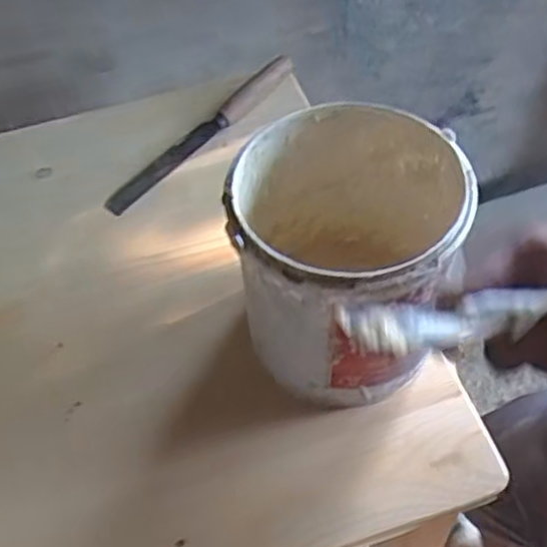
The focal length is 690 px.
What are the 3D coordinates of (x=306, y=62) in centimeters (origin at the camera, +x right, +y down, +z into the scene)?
(6.0, -38.9, 131.3)

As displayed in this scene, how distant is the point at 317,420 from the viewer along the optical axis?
0.602m

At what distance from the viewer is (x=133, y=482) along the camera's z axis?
567 mm

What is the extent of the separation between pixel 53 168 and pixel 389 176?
41.7 cm

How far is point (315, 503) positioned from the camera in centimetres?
56.0

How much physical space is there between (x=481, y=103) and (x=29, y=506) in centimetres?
127.2

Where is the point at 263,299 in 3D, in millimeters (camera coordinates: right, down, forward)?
(-7, 21, 542)

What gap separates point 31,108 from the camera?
1.092 meters

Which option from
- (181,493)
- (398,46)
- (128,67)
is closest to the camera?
(181,493)

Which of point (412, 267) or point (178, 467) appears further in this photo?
point (178, 467)

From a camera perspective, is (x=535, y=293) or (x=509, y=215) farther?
(x=509, y=215)

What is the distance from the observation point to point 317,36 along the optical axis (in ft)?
4.191

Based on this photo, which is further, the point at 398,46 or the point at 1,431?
the point at 398,46

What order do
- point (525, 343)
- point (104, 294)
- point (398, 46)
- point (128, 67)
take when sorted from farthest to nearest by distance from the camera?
point (398, 46), point (128, 67), point (104, 294), point (525, 343)

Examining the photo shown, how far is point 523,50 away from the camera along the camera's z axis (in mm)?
1470

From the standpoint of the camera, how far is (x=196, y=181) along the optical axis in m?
0.790

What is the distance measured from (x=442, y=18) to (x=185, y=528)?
1089 mm

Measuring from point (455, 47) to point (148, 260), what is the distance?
2.983 feet

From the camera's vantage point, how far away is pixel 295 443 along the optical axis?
0.589 m

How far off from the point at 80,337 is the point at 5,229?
21.0 cm

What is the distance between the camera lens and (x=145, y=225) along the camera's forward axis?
75.7cm

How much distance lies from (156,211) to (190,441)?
0.281 metres

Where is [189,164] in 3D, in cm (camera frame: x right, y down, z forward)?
(-9.5, -12.3, 80.1)
